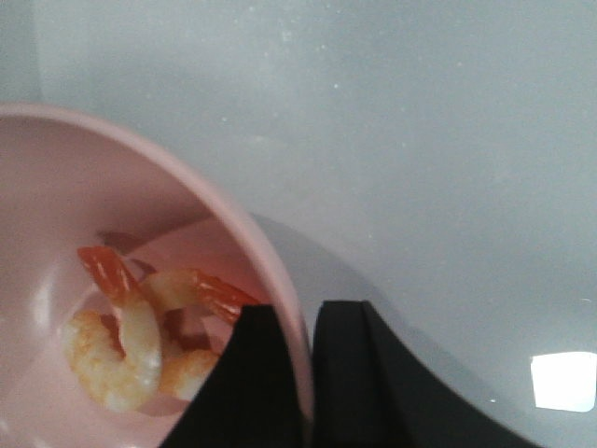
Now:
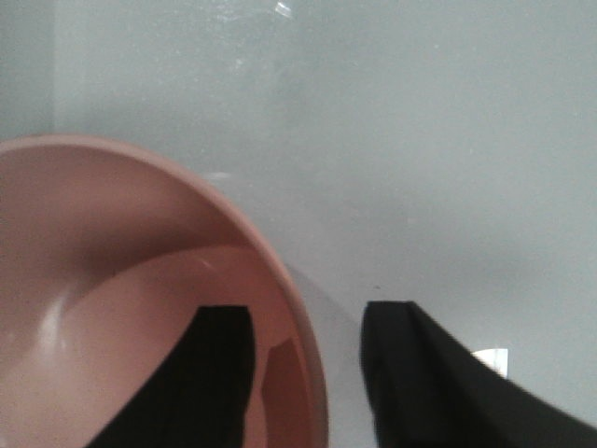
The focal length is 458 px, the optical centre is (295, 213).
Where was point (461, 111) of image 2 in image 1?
[474, 127]
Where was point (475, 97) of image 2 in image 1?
[491, 108]
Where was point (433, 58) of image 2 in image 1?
[437, 64]
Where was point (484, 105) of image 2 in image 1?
[503, 117]
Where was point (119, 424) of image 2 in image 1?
on the gripper
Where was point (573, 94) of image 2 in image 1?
out of view
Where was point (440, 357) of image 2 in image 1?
on the gripper
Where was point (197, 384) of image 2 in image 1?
on the gripper
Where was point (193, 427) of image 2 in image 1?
on the gripper
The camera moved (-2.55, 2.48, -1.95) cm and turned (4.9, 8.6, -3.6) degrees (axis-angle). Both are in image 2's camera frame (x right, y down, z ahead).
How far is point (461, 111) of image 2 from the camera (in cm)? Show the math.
Match in image 1: (474, 127)
Lens distortion: small
Corrected for the turn = (474, 127) rotated by (-4.9, -8.6, 3.6) degrees = (401, 179)
Shift in y = 179 − 111 = 68 px
Pixels from centre = 179 − 213 = -34 px
Depth = (focal length × move down − pixels from centre × move ahead) / shift = (458 × 2.48 − (-34) × (-1.95)) / 68 = (1135.84 − 66.3) / 68 = 1069.54 / 68 = 15.7 cm
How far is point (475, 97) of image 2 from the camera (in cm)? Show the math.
Match in image 1: (491, 108)
Lens distortion: small
Corrected for the turn = (491, 108) rotated by (-4.9, -8.6, 3.6) degrees = (416, 162)
Shift in y = 162 − 97 = 65 px
Pixels from centre = 162 − 213 = -51 px
Depth = (focal length × move down − pixels from centre × move ahead) / shift = (458 × 2.48 − (-51) × (-1.95)) / 65 = (1135.84 − 99.45) / 65 = 1036.39 / 65 = 15.9 cm
